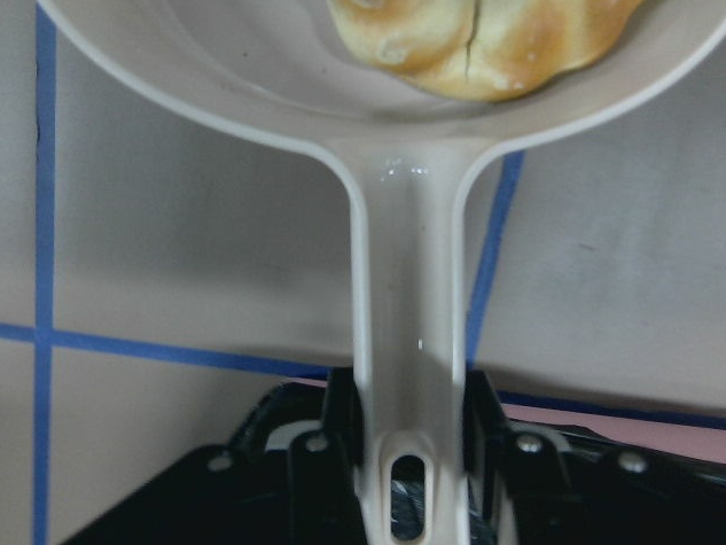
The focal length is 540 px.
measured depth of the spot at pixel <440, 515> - 5.9 in
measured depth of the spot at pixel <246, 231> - 11.5 in
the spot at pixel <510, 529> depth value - 3.4 in
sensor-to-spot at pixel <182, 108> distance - 5.8 in
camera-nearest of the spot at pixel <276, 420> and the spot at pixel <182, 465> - The spot at pixel <182, 465>
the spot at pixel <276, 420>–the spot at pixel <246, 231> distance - 4.1 in
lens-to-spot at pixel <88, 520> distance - 13.1 in
